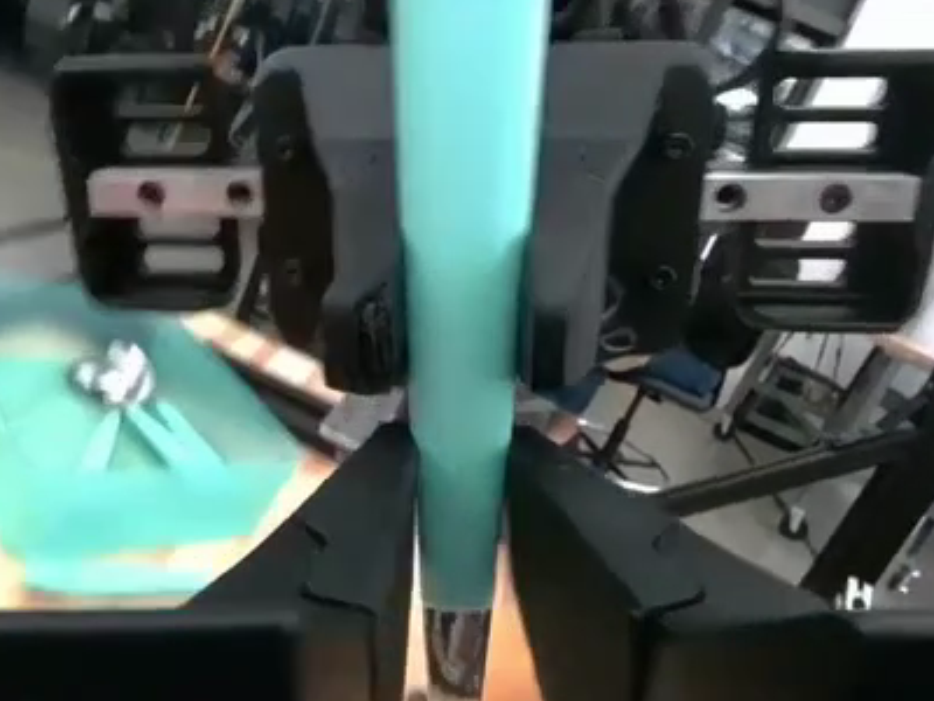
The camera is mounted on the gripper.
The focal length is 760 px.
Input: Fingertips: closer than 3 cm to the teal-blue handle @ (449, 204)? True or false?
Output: false
